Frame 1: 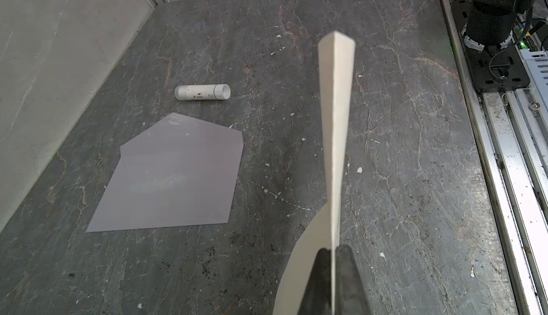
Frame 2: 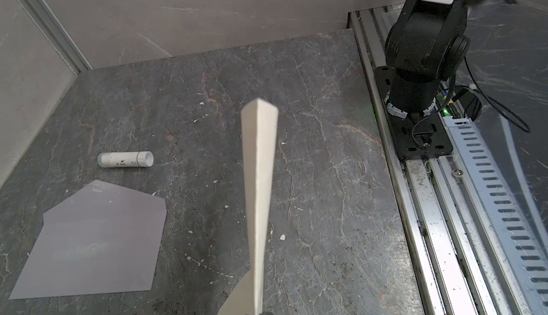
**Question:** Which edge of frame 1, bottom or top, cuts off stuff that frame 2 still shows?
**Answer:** top

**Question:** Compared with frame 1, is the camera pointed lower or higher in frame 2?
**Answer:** higher

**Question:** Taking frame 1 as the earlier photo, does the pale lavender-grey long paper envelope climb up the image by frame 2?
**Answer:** no

